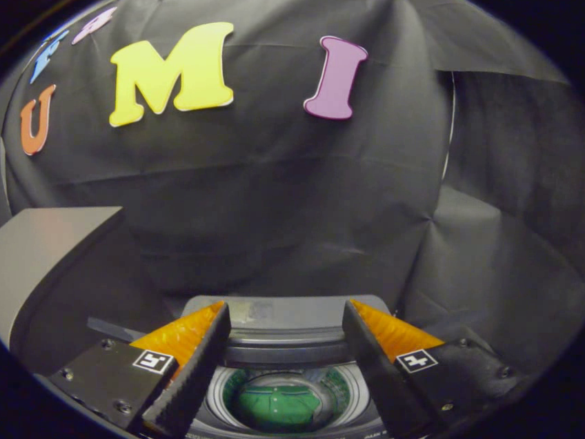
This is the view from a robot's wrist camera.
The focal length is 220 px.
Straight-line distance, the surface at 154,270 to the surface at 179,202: 34.8 cm.
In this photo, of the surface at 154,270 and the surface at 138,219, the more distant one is the surface at 154,270.
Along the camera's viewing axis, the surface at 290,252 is 72.6 cm out.
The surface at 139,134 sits 44.3 cm from the camera.
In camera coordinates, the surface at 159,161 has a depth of 49.8 cm.
